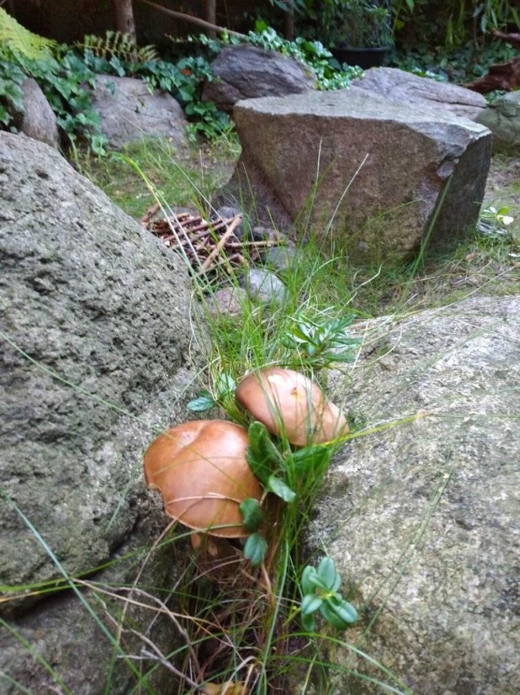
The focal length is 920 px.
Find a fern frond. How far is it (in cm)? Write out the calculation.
Pixel: (118, 47)
Edges: (75, 44), (158, 54)
Size in the image = √((158 − 75)² + (54 − 44)²) = 84 px
True size ≈ 30.1 cm
Distance = focal length × true size / size in the image = 920 × 30.1 / 84 = 329.7 cm
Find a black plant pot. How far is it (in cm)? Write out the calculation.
Pixel: (361, 55)
Edges: (332, 54), (386, 56)
Size in the image = √((386 − 332)² + (56 − 54)²) = 54 px
True size ≈ 24.3 cm
Distance = focal length × true size / size in the image = 920 × 24.3 / 54 = 414.0 cm
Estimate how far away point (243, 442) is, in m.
1.466
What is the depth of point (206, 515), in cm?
141.1
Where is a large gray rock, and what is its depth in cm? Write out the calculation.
Pixel: (365, 169)
Edges: (238, 133), (483, 196)
Size in the image = √((483 − 238)² + (196 − 133)²) = 253 px
True size ≈ 60.4 cm
Distance = focal length × true size / size in the image = 920 × 60.4 / 253 = 219.6 cm
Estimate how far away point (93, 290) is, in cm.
153.8
